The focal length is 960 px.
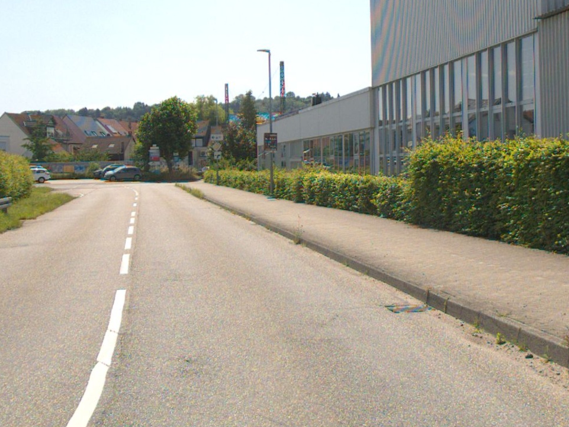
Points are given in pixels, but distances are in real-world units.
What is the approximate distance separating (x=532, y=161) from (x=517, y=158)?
76 cm

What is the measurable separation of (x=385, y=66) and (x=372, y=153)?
12.3 ft

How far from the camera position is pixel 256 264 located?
15607 millimetres

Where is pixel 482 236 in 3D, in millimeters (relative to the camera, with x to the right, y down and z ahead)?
(3650, 396, 17483)

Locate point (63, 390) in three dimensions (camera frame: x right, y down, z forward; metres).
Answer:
(-1.52, 1.16, 6.74)

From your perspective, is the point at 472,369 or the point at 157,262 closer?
the point at 472,369

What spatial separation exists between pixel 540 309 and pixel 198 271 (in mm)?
6560

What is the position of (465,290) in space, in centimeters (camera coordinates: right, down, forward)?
(204, 83, 1075)

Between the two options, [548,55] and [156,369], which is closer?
[156,369]

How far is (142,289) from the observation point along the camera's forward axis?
12264 mm

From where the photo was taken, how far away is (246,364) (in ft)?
24.7

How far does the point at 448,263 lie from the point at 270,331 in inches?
197

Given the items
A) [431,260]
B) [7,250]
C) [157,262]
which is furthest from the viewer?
[7,250]

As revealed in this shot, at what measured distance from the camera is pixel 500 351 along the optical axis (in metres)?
8.09

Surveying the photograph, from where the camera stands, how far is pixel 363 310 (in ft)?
34.5

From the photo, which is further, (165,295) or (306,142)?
(306,142)

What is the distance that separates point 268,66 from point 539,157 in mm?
30419

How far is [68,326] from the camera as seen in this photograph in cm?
945

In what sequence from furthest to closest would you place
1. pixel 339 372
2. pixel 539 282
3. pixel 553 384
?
1. pixel 539 282
2. pixel 339 372
3. pixel 553 384

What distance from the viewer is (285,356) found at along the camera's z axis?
7.85 metres

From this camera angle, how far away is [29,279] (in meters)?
14.3

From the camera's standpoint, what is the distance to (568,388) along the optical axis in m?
6.88

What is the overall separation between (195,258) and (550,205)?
6.05 meters
